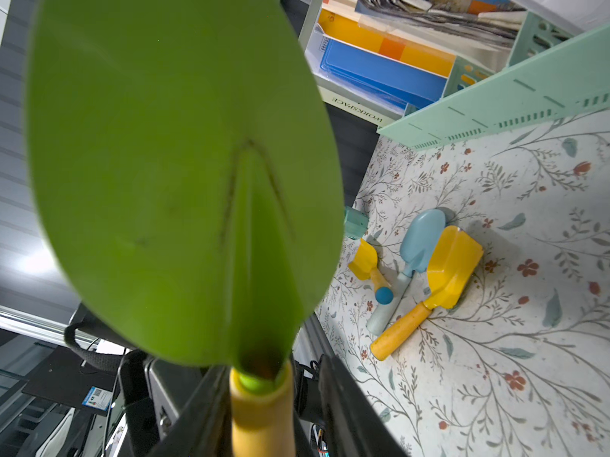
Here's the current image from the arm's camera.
Distance of point 536,345 from the lens?
24 cm
What's the distance to point 409,338 from the camera position?
37 cm
Tell me the distance from the viewpoint to point 497,236.
31 cm
How far from the camera would you say point 554,313 is?
24 cm
what depth is point 511,323 at
27 cm
